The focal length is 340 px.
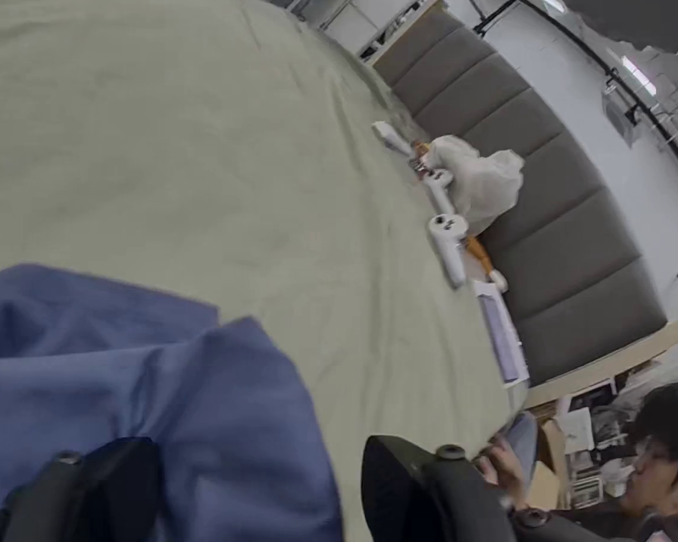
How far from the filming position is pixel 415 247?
1.591 ft

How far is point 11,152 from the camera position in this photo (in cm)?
12.9

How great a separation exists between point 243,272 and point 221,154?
4.70 inches

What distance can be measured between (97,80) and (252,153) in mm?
161

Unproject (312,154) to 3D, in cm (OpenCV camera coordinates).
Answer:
(-2.8, -14.1, 39.4)

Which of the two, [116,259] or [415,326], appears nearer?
[116,259]

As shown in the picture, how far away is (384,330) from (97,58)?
38.2cm

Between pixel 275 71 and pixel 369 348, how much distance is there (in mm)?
435

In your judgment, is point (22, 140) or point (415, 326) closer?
point (22, 140)

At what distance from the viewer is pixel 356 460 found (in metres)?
0.222

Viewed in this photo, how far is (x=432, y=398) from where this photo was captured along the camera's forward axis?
334 millimetres

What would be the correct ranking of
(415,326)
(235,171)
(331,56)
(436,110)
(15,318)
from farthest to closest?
1. (436,110)
2. (331,56)
3. (415,326)
4. (235,171)
5. (15,318)

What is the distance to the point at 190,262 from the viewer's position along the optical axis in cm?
19.8

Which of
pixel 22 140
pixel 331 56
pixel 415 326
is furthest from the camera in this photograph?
pixel 331 56

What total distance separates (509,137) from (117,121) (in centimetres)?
84.8

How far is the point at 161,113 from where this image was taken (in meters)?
0.242

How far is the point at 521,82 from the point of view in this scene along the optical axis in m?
0.742

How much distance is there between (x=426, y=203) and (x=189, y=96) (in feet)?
1.543

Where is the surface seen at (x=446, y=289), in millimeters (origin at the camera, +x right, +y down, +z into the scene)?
(162, 26, 498)

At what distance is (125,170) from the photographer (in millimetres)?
191

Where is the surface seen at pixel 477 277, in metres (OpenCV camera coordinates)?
(0.285, 0.010, 0.666)

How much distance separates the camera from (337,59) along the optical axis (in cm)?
78.8

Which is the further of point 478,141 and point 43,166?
point 478,141
